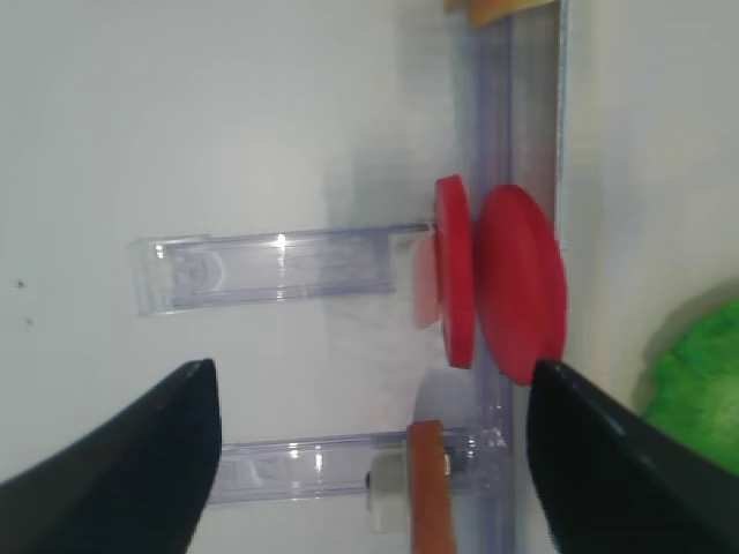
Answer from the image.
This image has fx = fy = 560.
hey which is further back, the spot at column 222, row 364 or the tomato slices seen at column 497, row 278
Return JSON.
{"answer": "spot at column 222, row 364"}
